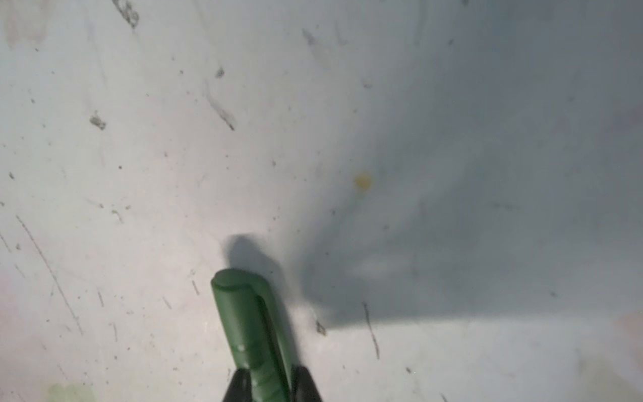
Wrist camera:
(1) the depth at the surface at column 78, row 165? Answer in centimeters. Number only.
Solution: 10
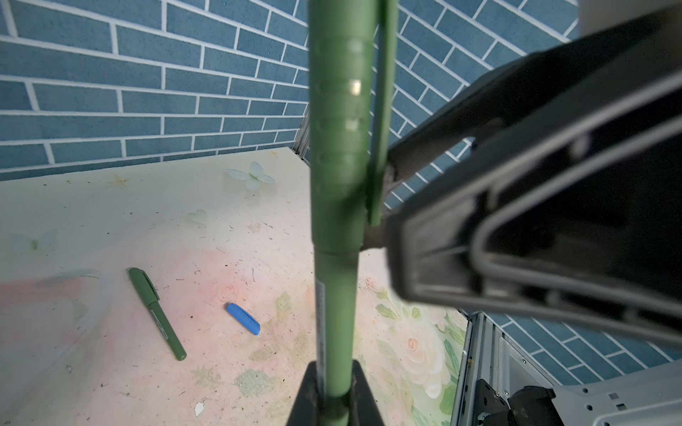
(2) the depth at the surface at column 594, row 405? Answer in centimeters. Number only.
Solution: 32
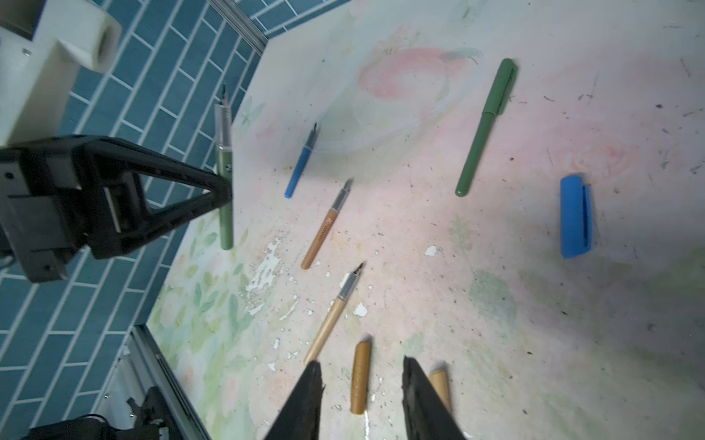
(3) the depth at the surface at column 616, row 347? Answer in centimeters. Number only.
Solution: 16
